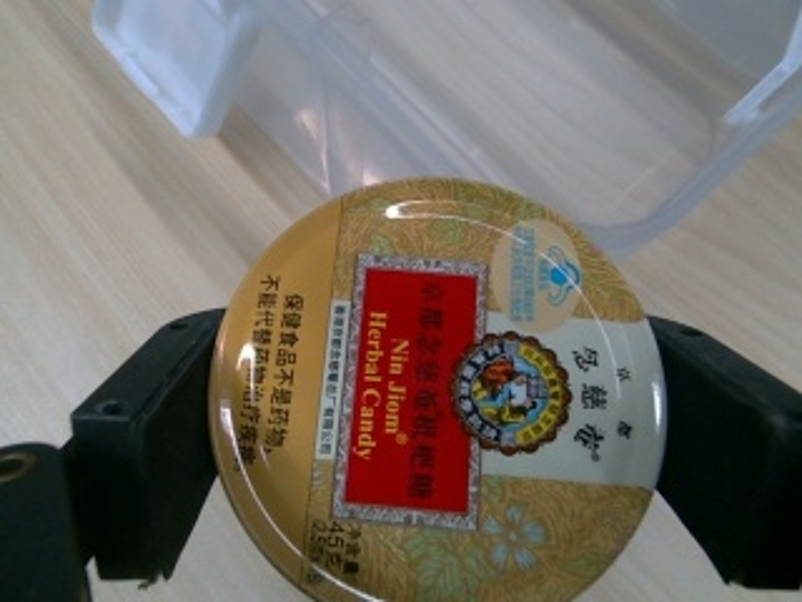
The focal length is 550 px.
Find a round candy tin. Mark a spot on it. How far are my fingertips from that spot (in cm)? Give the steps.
Where the fingertips would meet: pixel (413, 332), depth: about 11.2 cm
Round candy tin: pixel (439, 427), depth: about 6.9 cm
Forward = object depth - fingertip depth = 6.9 - 11.2 = -4.3 cm
Right of the fingertips: about 0.0 cm
Down from the fingertips: about 0.9 cm
Distance = sqrt(forward^2 + right^2 + down^2) = sqrt((-4.3)^2 + 0.0^2 + 0.9^2) = 4.4 cm
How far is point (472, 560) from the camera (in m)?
0.065
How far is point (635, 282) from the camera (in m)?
0.238
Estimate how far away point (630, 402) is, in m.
0.069
